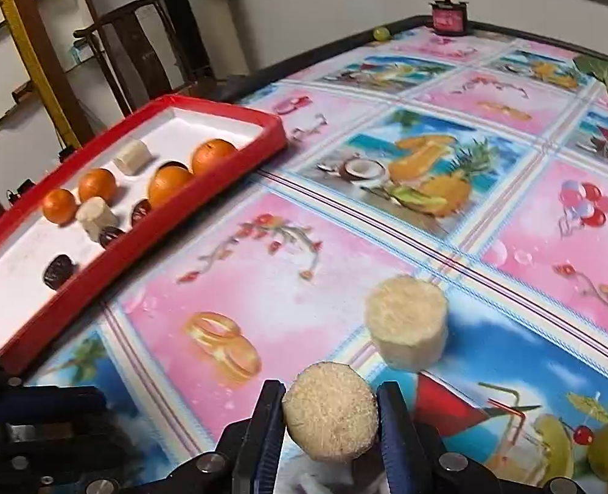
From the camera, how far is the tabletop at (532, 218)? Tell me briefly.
About 19.1cm from the camera.
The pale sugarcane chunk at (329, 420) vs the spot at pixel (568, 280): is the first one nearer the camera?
Yes
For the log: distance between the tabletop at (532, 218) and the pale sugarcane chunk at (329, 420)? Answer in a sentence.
I get 17.0cm.
